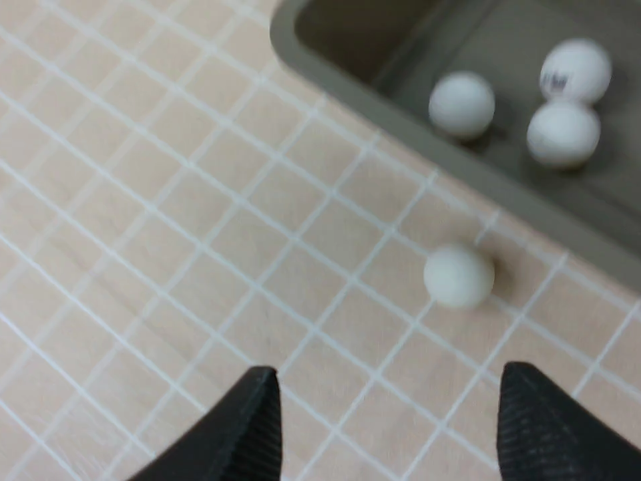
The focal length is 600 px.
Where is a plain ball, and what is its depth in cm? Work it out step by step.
Pixel: (459, 268)
Edge pixels: (424, 276), (494, 276)
Size in pixels = 494 - 424 = 70 px
Real size ≈ 3.8 cm
Distance = focal length * real size / size in pixels = 600 * 3.8 / 70 = 32.6 cm
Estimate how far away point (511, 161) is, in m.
0.378
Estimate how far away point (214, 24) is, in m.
0.446
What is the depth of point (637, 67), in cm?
38.3
